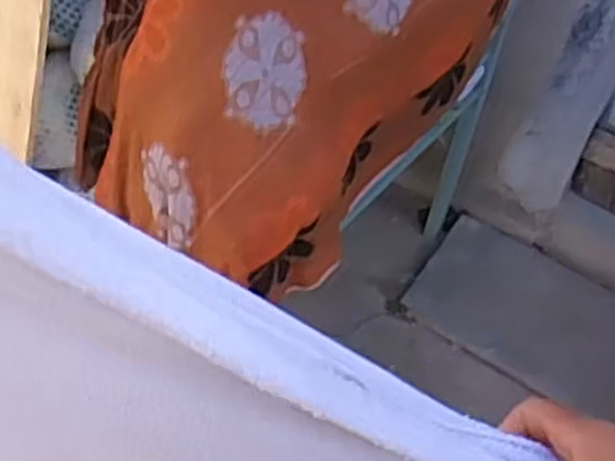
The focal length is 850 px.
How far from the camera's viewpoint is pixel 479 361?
1.730 m

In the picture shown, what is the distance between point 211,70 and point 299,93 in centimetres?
12.2

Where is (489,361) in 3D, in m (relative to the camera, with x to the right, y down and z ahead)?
(0.372, 0.266, 1.794)

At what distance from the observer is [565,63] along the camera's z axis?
1.612m

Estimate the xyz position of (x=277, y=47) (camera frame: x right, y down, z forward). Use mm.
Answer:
(-36, -218, 1001)

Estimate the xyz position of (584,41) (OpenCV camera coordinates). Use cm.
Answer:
(50.2, -34.5, 155.7)

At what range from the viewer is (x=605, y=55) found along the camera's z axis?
155.9 cm

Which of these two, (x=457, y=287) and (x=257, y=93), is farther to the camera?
(x=457, y=287)

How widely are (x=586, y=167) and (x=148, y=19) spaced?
3.650ft

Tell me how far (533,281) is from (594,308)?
137 mm

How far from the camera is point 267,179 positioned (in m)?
0.992

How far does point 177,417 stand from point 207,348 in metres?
0.072

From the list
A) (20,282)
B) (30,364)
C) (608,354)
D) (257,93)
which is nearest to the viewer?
(20,282)

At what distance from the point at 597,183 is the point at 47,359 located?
5.200ft

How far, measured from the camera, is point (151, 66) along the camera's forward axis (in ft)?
3.228

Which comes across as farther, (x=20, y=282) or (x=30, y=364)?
(x=30, y=364)

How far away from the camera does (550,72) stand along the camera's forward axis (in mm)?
1645

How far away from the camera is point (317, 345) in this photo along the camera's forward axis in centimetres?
41.0

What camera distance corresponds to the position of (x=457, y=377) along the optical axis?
1.733 m

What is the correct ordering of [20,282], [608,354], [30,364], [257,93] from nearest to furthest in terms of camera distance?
1. [20,282]
2. [30,364]
3. [257,93]
4. [608,354]

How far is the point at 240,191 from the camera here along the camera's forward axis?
39.47 inches

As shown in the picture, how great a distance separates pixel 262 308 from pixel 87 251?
0.359 feet
